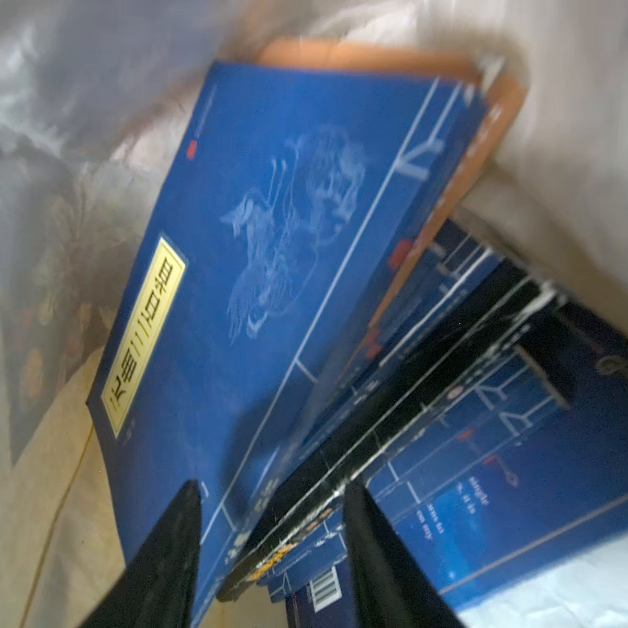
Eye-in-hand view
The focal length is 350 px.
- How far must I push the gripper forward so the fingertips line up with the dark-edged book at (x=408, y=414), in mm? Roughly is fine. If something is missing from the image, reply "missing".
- around 40 mm
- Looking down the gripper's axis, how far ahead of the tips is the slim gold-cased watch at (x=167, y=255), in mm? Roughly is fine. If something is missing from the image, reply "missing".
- missing
